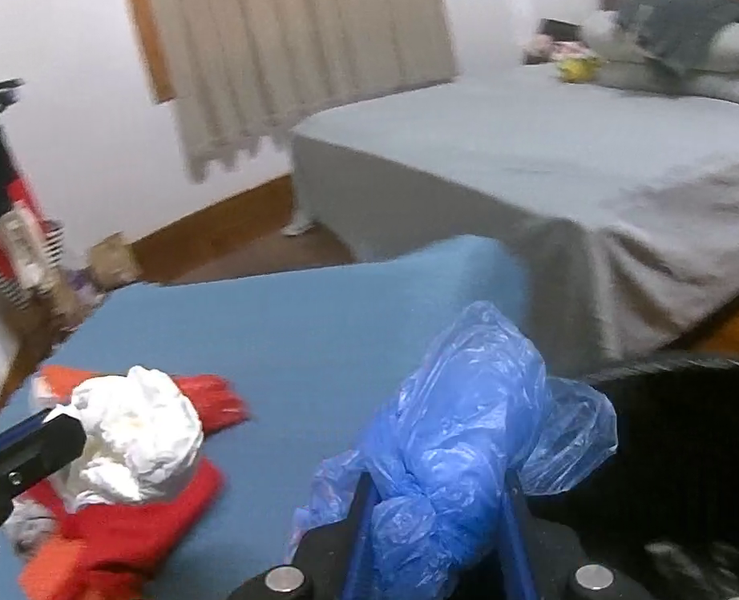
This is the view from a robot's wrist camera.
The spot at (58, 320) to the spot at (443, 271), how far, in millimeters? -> The distance is about 1872 mm.
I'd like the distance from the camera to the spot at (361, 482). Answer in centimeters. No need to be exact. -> 11 cm, roughly.
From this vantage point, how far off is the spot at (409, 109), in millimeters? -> 1702 mm or so.
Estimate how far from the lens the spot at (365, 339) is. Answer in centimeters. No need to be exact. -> About 43 cm.
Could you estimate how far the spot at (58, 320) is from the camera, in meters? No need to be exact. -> It's roughly 1.76 m from the lens.
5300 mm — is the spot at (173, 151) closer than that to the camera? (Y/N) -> Y
